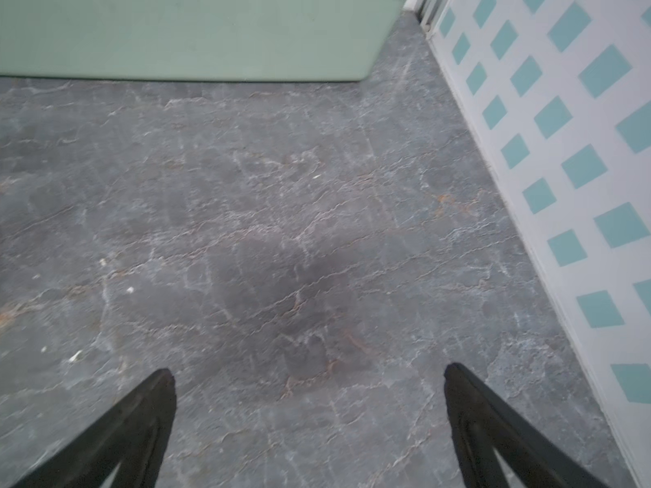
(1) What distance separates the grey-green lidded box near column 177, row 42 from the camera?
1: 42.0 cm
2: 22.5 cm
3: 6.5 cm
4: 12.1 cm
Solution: 2: 22.5 cm
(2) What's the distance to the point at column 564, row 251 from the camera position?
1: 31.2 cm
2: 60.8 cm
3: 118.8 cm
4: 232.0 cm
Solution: 1: 31.2 cm
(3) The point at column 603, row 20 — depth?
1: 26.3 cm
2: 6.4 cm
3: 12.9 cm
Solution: 1: 26.3 cm
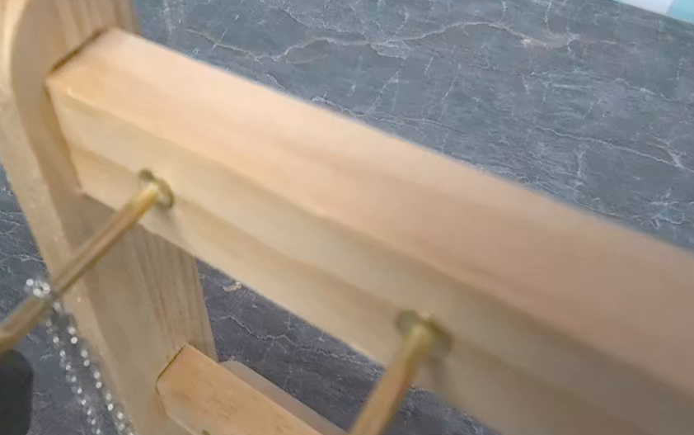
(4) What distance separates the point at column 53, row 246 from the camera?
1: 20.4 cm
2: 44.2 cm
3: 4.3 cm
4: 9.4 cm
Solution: 4: 9.4 cm
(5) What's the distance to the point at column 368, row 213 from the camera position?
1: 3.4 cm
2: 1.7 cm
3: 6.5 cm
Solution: 3: 6.5 cm
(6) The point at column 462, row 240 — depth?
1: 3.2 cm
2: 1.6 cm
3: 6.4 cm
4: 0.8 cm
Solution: 3: 6.4 cm
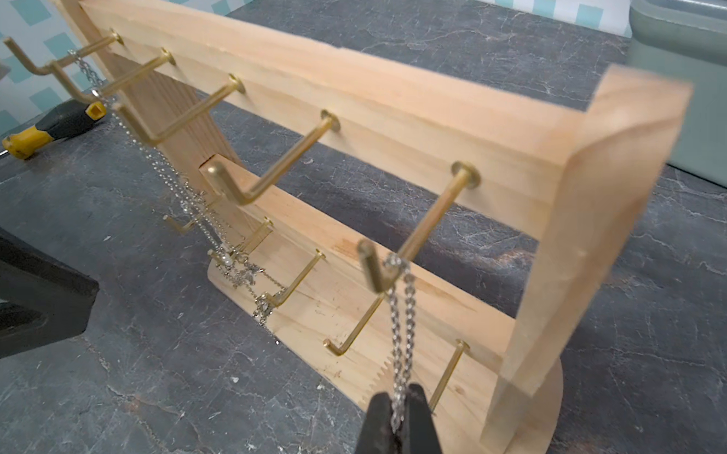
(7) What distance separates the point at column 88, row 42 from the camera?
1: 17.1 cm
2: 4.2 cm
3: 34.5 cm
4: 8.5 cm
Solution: 1: 17.1 cm
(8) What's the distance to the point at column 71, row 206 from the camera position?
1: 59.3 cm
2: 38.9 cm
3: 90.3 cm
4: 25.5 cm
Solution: 2: 38.9 cm
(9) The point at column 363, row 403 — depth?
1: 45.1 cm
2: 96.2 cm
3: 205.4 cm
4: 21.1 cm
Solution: 4: 21.1 cm
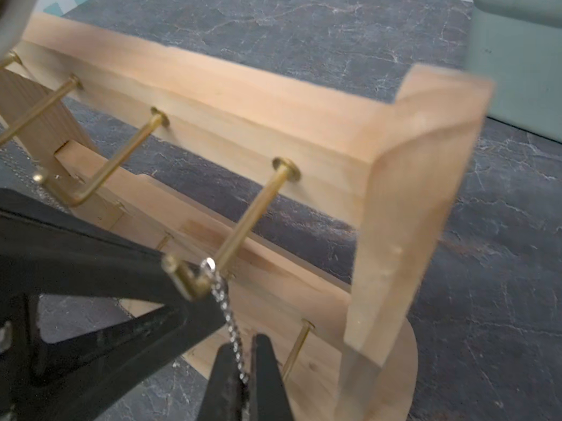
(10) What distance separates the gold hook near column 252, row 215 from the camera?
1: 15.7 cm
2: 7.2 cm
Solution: 2: 7.2 cm
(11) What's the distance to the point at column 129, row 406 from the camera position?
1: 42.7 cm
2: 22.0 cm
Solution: 2: 22.0 cm
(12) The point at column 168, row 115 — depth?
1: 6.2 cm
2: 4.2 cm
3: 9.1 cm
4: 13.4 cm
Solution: 3: 9.1 cm
